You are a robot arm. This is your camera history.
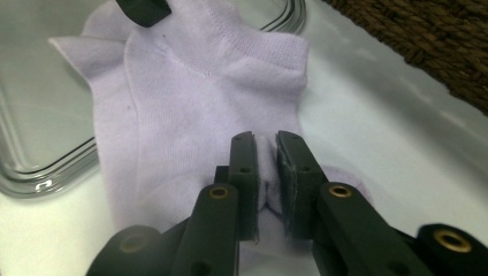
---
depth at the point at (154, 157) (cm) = 9.8
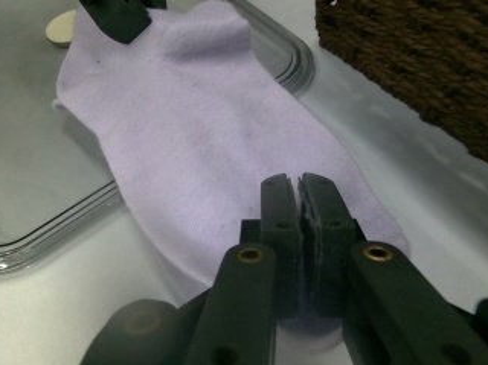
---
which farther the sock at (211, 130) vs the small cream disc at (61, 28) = small cream disc
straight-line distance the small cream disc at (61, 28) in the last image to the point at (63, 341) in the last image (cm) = 20.3
